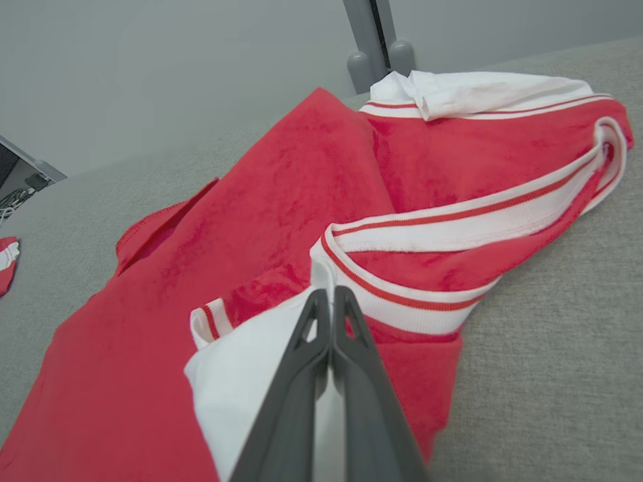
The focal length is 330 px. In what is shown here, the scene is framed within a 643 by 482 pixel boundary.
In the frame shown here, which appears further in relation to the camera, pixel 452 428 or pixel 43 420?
pixel 43 420

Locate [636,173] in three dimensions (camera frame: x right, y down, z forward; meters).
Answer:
(0.157, -0.034, 0.162)

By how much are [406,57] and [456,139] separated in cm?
43.3

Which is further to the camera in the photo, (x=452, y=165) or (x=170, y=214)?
(x=170, y=214)

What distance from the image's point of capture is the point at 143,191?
1.130 feet

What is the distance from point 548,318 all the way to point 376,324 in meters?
0.075

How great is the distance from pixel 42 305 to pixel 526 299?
1.245 feet

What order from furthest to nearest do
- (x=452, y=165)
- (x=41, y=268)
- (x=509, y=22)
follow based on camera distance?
(x=509, y=22) → (x=41, y=268) → (x=452, y=165)

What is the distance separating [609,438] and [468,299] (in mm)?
69

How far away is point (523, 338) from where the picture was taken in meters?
0.137

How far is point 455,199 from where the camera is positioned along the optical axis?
6.66 inches

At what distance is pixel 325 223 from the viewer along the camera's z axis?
18.8 centimetres

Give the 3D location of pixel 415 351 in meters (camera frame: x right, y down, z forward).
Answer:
(0.038, 0.044, 0.129)

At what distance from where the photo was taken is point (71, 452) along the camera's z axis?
183 millimetres

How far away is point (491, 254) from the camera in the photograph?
13.7 cm

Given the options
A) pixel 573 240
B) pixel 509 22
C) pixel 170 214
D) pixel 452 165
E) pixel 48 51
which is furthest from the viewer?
pixel 48 51

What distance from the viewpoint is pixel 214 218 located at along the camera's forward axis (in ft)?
0.659

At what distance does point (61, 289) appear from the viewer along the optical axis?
0.295 m

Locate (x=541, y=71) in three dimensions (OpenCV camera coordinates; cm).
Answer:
(15.5, -12.0, 23.7)

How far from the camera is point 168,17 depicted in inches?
22.69

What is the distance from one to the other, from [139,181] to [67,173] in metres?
0.850

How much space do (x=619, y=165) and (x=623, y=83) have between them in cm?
8.5

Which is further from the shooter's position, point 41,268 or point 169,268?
point 41,268
